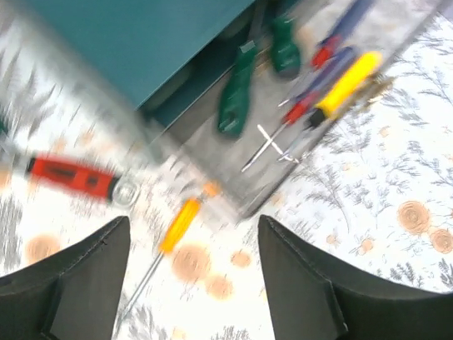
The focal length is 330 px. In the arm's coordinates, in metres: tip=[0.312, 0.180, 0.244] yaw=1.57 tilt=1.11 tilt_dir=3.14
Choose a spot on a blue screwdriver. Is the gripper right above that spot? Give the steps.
Blue screwdriver: at (341, 31)
Where the gripper would land: (195, 245)
Error right in the image: about 0.143 m
Error up in the image: about 0.203 m
Image right, in the arm's axes = (cos(yaw), sin(yaw)) = (cos(1.57), sin(1.57)) = (0.001, 1.000)
Image up, in the arm's axes = (-sin(yaw), cos(yaw)) = (-1.000, 0.001)
Move = error right * image right + error up * image up = 0.143 * (0.001, 1.000) + 0.203 * (-1.000, 0.001) = (-0.203, 0.143) m
Target = tip + move = (0.312, 0.180) + (-0.203, 0.143) = (0.109, 0.323) m
Distance to move = sqrt((-0.203)^2 + 0.143^2) = 0.248 m
Lined up (within 0.02 m)? 0.248 >= 0.02, so no
